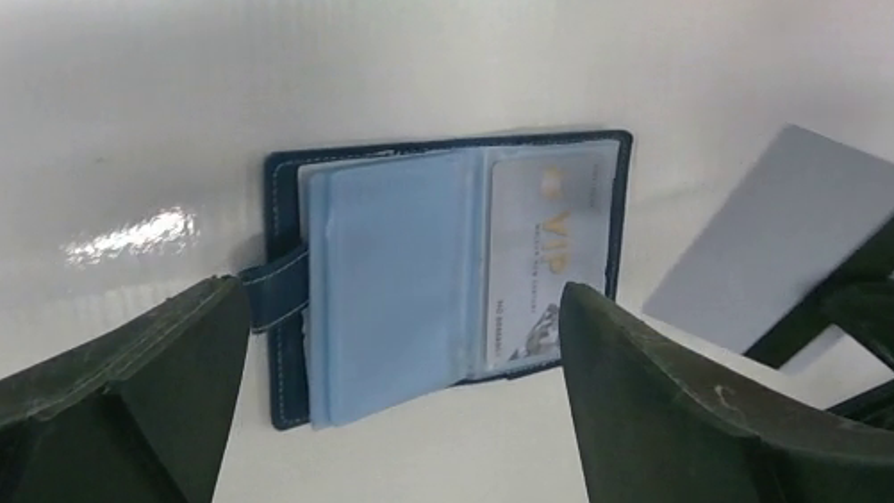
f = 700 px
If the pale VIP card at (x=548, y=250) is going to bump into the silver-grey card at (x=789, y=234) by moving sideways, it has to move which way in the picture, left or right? right
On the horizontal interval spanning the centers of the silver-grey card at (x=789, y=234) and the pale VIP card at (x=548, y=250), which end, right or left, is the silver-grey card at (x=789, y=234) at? right
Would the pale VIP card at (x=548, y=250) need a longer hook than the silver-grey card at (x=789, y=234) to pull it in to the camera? yes
